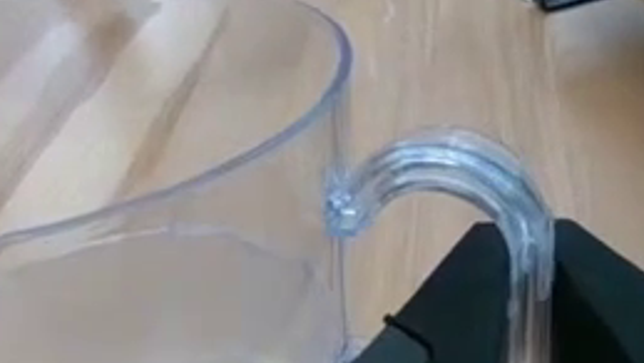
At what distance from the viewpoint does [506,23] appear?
1.089ft

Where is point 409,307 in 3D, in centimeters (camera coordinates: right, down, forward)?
(0.9, 1.2, 7.8)

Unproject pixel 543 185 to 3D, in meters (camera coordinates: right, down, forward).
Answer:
(0.069, 0.001, 0.244)

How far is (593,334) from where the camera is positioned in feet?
0.249

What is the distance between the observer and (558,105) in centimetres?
27.7

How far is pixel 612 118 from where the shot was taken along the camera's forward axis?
264 mm

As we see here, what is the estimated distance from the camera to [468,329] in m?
0.073

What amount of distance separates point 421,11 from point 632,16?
94 millimetres

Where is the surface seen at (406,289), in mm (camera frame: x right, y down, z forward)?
(24, 29, 221)

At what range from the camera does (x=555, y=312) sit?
0.296 ft

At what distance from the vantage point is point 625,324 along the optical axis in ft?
0.233

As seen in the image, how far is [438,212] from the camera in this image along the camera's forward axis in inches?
9.59

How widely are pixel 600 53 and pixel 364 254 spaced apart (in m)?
0.135

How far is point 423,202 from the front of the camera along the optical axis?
0.814 feet
